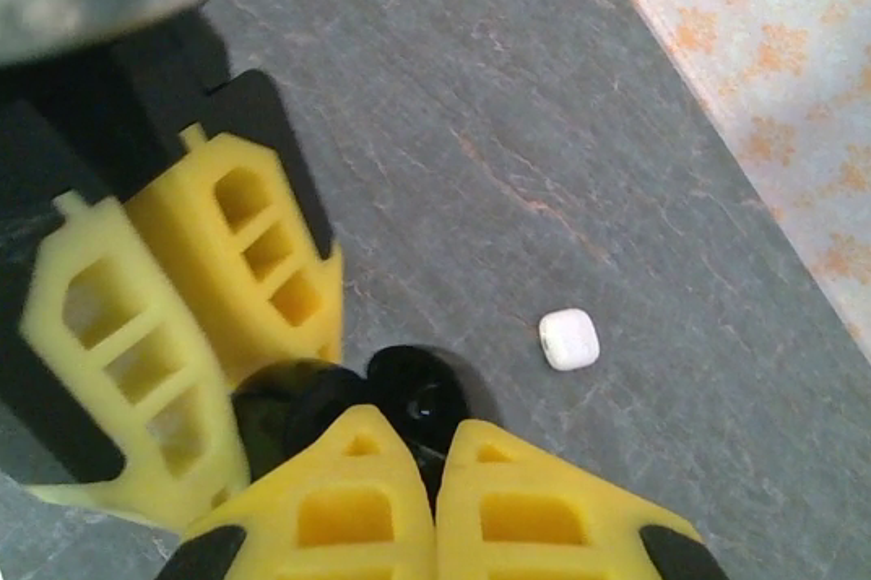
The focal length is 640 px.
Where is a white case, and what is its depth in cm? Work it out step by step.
Pixel: (569, 340)
Opposite edges: (562, 311), (576, 370)
Apparent span = √((576 - 562)² + (370 - 311)²) = 61 px
Actual span ≈ 4.5 cm
Distance = focal length × actual span / apparent span = 640 × 4.5 / 61 = 47.2 cm
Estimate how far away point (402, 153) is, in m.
0.512
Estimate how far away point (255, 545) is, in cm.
6.0
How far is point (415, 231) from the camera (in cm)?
48.9
